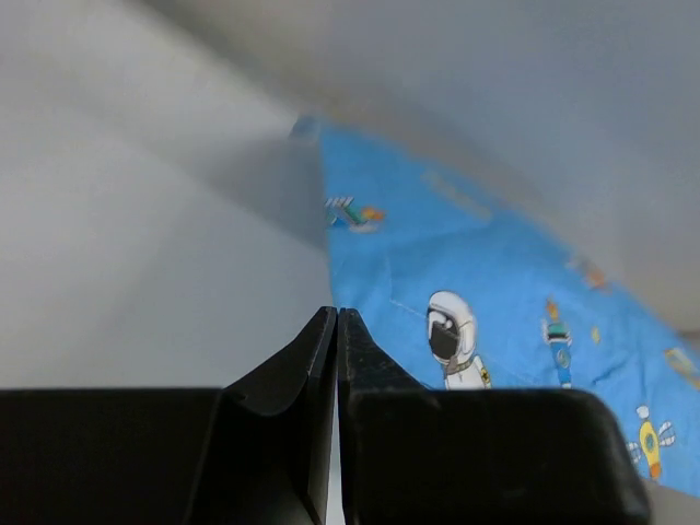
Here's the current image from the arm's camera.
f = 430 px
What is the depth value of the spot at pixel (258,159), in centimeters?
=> 42.4 cm
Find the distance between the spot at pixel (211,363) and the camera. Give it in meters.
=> 0.362 m
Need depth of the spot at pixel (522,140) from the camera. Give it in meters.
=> 0.465 m
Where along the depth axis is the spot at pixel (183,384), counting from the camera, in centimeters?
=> 34.7 cm
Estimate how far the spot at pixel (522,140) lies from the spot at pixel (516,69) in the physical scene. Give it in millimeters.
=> 95 mm
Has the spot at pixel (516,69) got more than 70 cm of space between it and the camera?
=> no
